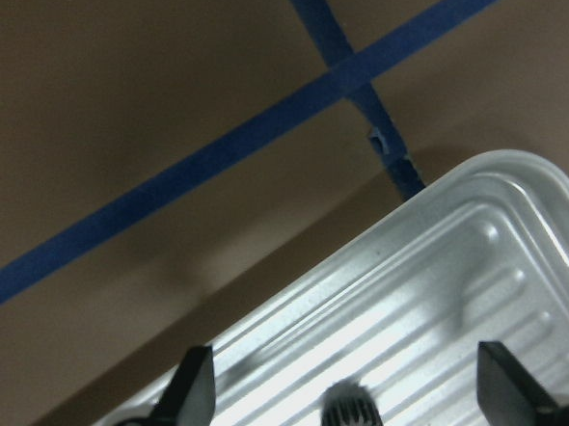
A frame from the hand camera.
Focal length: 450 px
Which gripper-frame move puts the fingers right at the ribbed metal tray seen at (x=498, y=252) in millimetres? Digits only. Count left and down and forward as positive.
(-53, -38, +0)
